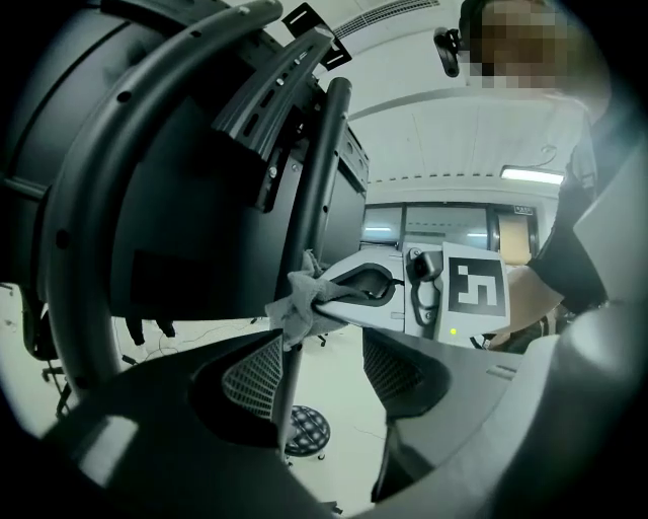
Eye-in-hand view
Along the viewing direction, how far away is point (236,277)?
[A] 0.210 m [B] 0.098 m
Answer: A
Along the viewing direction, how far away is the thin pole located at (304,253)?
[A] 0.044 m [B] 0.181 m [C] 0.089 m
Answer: B
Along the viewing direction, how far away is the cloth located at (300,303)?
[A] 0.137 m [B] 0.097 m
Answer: A
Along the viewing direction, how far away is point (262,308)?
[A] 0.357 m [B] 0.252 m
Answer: B
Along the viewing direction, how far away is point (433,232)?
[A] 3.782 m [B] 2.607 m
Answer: B
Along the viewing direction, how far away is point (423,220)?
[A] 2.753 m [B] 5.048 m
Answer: A
